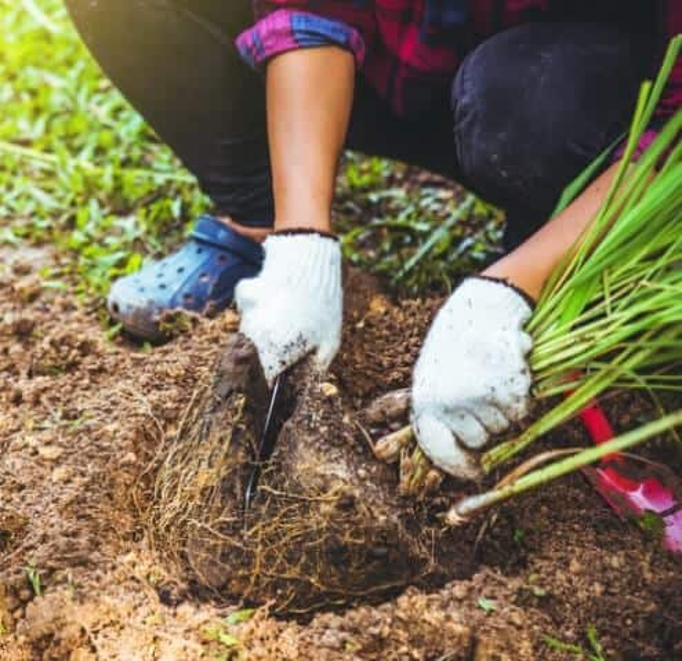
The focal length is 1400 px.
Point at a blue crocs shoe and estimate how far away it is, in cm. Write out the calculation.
Location: (185, 279)
Endpoints: (113, 318), (254, 242)
Apparent size = √((254 − 113)² + (318 − 242)²) = 160 px
Physical size ≈ 16.1 cm
Depth = focal length × physical size ÷ apparent size = 1400 × 16.1 ÷ 160 = 140.9 cm
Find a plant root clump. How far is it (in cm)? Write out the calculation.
Location: (296, 498)
Endpoints: (174, 438), (445, 578)
Apparent size = √((445 − 174)² + (578 − 438)²) = 305 px
Physical size ≈ 24.2 cm
Depth = focal length × physical size ÷ apparent size = 1400 × 24.2 ÷ 305 = 111.1 cm
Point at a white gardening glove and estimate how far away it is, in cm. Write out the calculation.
Location: (471, 374)
Endpoints: (446, 471), (497, 280)
Apparent size = √((497 − 446)² + (471 − 280)²) = 198 px
Physical size ≈ 15.2 cm
Depth = focal length × physical size ÷ apparent size = 1400 × 15.2 ÷ 198 = 107.5 cm
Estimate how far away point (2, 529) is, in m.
1.124
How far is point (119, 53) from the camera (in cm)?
137.8
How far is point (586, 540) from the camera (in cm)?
111.8
